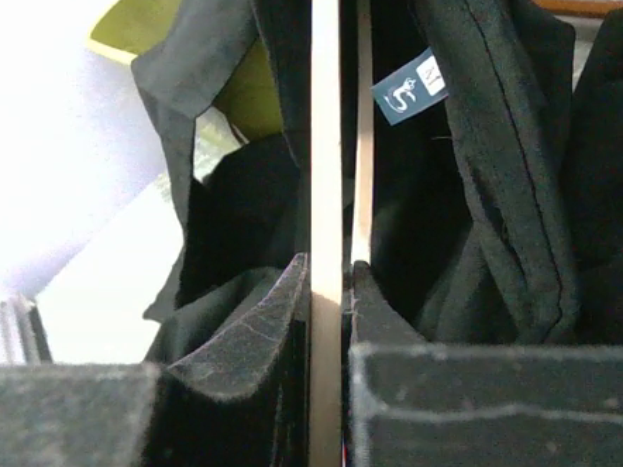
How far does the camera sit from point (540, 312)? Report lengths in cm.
17.2

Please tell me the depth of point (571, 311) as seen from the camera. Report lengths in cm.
16.6

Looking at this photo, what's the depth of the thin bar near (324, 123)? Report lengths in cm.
13.3

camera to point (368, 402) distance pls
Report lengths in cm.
3.4

